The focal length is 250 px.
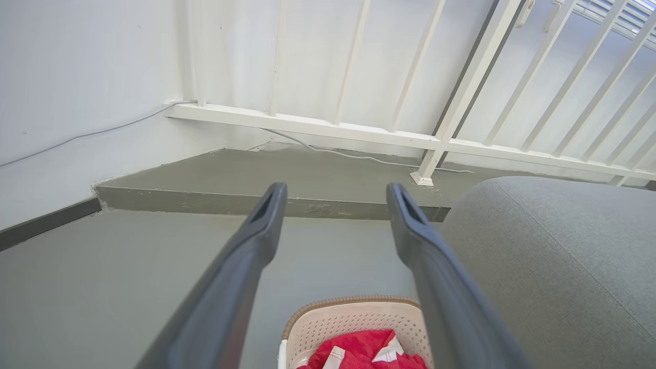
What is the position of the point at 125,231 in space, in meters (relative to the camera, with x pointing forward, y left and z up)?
(0.593, 0.485, -0.136)

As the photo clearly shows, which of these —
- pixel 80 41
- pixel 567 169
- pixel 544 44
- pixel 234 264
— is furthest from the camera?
pixel 567 169

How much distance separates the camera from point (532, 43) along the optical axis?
0.790m

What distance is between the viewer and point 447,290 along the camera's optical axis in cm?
6.2

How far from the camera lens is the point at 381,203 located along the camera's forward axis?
77.9 cm

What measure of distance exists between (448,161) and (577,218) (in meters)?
0.701

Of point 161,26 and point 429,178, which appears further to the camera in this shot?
point 429,178

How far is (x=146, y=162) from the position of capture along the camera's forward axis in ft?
2.200

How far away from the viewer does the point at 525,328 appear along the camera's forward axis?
411 mm

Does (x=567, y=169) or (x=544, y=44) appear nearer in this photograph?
(x=544, y=44)

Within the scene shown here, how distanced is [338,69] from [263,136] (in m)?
0.355

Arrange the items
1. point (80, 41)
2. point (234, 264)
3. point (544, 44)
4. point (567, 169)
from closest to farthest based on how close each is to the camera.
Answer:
point (234, 264) < point (80, 41) < point (544, 44) < point (567, 169)

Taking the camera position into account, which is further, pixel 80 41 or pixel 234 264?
pixel 80 41

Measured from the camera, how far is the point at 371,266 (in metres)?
0.662

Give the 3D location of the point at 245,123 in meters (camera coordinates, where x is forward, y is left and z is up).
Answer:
(0.697, 0.222, 0.145)

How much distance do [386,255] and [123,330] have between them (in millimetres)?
603

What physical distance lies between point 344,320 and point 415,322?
132 mm

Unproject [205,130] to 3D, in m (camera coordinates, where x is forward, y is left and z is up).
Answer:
(0.764, 0.368, 0.137)

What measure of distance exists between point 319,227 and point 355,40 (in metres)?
0.512

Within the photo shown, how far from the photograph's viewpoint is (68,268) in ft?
1.614

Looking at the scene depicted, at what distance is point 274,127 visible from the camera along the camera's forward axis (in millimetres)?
716

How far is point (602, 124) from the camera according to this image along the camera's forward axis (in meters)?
0.905

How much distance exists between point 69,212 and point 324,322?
0.641 meters
